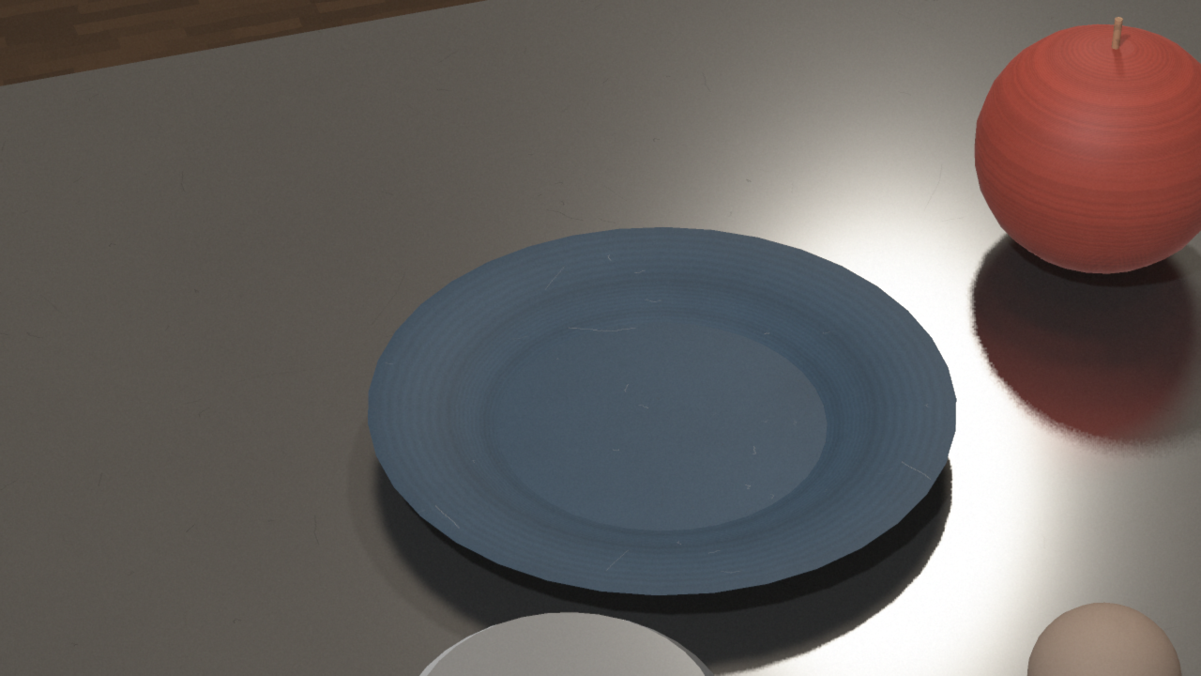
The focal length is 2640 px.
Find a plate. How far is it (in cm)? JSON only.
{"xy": [661, 410], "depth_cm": 80.7}
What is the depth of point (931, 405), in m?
0.79
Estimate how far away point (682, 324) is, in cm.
84.1
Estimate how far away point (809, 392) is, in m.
0.81
